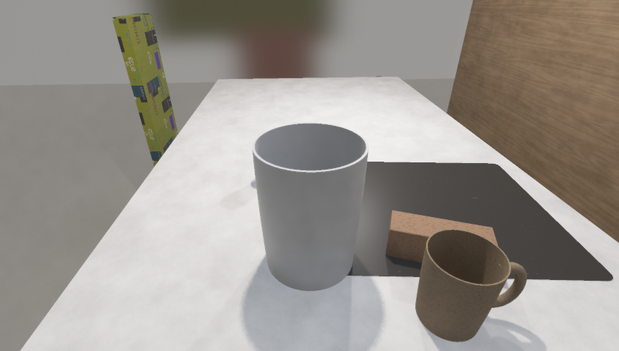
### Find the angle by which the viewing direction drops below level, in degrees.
~30 deg

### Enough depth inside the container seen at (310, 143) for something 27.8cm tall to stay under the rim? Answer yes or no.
no

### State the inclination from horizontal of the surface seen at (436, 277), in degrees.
~89 deg

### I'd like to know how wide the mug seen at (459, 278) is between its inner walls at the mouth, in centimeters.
~7.0cm

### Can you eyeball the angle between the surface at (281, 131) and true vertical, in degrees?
~1 deg

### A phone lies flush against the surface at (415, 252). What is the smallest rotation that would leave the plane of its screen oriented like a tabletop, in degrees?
~90 deg

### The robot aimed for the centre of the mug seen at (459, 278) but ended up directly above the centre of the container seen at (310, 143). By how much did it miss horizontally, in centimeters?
~16.8cm

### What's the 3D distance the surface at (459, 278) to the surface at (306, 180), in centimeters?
~21.2cm

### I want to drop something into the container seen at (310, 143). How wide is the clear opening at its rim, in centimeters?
~11.5cm

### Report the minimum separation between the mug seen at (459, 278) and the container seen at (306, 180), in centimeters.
~7.3cm

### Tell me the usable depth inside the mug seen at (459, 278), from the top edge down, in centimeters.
~8.3cm

